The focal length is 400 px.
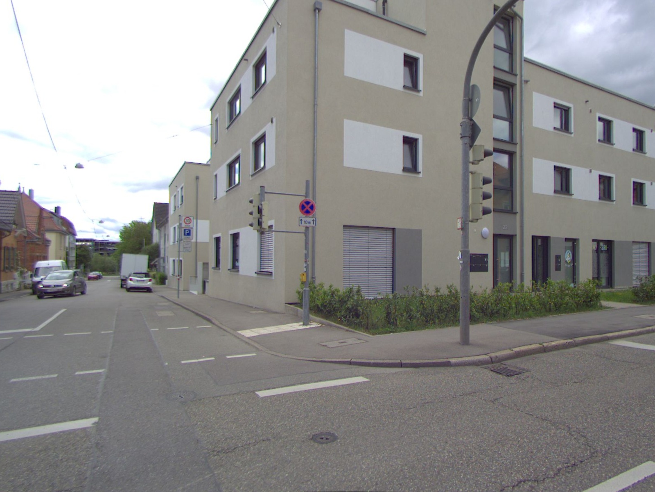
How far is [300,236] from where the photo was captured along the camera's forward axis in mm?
12419

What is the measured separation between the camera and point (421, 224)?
47.8 feet

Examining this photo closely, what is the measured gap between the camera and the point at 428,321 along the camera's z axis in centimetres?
873

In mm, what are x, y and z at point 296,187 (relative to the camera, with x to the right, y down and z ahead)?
(-953, -1716, 12379)

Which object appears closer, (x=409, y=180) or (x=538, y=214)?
(x=409, y=180)

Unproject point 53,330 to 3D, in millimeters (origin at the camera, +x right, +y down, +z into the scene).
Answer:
(-6226, 1844, 9558)

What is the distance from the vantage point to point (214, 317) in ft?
36.9

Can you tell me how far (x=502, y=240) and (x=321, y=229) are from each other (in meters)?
8.96

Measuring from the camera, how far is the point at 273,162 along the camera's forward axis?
13.0 meters

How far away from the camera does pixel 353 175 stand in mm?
13309

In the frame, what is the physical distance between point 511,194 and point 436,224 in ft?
15.2

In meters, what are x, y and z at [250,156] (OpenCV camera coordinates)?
(-2.93, -3.30, 15.60)

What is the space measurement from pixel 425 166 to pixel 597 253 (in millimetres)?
12180

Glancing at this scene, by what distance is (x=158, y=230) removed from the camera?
62996 millimetres

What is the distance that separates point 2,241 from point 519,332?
3814 cm

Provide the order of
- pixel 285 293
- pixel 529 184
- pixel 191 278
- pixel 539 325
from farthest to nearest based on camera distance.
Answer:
pixel 191 278 → pixel 529 184 → pixel 285 293 → pixel 539 325

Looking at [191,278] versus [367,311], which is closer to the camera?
[367,311]

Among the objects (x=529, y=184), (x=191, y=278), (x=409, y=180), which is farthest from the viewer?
(x=191, y=278)

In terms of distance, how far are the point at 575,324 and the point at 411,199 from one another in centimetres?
718

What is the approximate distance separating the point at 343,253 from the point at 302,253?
150cm

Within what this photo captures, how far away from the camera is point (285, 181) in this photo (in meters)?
12.2

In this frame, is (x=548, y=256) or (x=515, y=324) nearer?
(x=515, y=324)

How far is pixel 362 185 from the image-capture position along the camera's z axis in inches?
530
